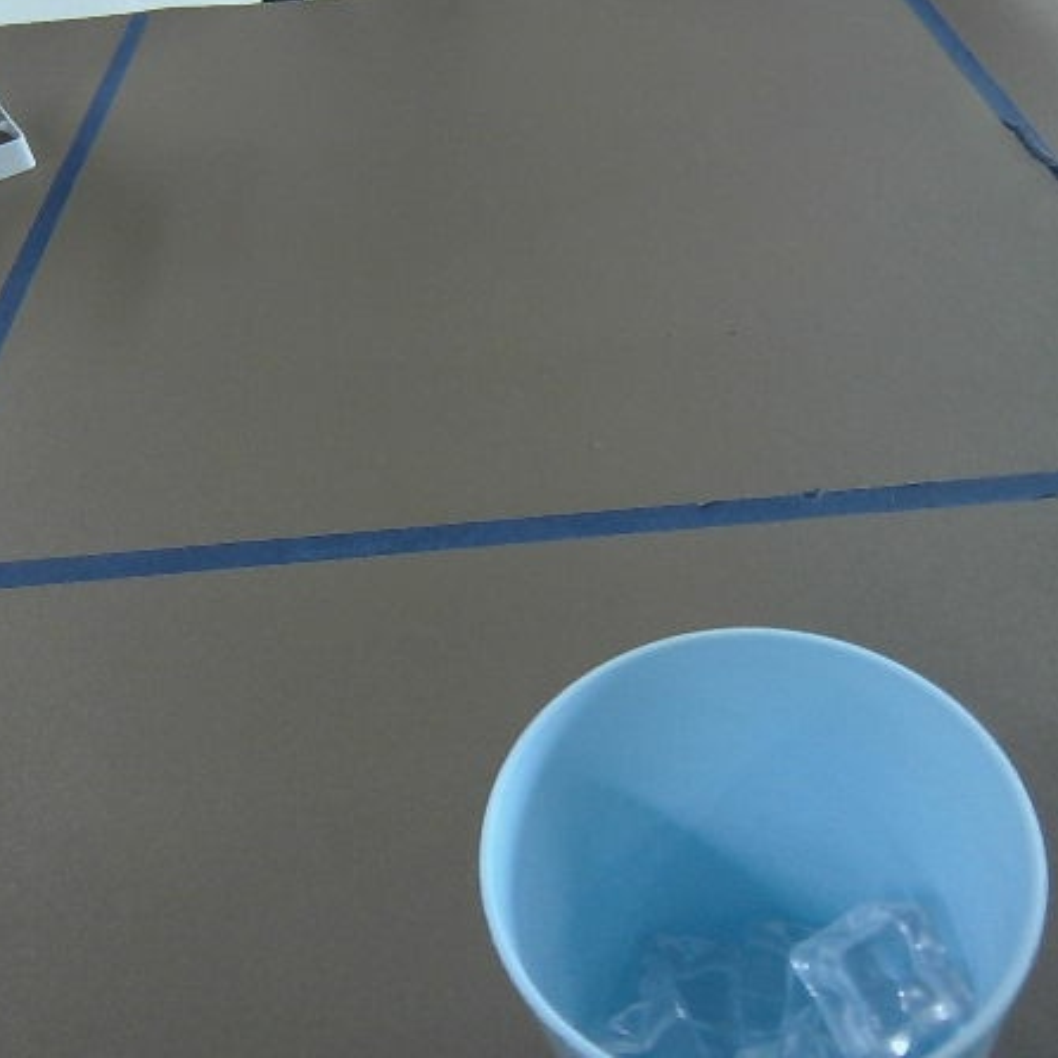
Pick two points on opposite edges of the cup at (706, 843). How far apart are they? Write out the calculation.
Real span ~ 8.4 cm
Opposite edges: (482, 843), (1042, 843)
Span in pixels = 1042 - 482 = 560 px
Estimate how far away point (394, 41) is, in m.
0.55
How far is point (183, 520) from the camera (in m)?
0.33
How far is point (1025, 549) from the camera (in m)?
0.30
